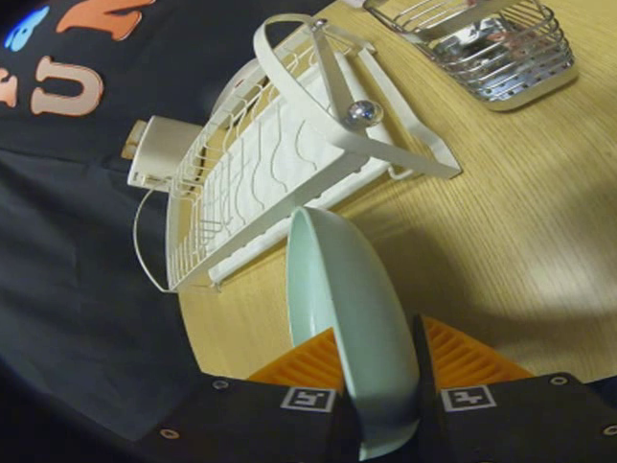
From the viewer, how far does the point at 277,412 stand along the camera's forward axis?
7.1 centimetres

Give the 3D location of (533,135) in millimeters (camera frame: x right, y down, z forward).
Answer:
(126, -63, 138)

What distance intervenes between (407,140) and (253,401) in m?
0.210

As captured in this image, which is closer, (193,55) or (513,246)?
(513,246)

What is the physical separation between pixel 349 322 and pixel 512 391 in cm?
5.5

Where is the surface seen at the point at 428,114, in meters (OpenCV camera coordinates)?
(0.084, -0.098, 0.200)

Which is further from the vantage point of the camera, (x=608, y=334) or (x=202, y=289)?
(x=202, y=289)

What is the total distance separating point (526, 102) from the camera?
0.138 meters

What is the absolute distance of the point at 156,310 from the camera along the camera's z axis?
1.016 metres

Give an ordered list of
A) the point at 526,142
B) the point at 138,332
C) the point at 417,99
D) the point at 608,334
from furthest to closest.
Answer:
1. the point at 138,332
2. the point at 417,99
3. the point at 526,142
4. the point at 608,334

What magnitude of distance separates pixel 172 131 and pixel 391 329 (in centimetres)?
72.7

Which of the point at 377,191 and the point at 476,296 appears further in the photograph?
the point at 377,191

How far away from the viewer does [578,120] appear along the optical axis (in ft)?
0.376

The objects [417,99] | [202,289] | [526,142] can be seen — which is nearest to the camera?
[526,142]

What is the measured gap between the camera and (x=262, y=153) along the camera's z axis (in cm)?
39.1

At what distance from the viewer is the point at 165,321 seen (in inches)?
39.91

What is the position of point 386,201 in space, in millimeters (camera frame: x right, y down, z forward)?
(57, -25, 223)

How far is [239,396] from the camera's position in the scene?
0.078m

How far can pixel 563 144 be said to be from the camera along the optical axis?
12.3 cm

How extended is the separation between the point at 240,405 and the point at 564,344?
0.153 m

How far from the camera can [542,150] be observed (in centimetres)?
13.3

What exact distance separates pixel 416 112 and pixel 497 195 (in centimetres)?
10.1

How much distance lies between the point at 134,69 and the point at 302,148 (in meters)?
0.697
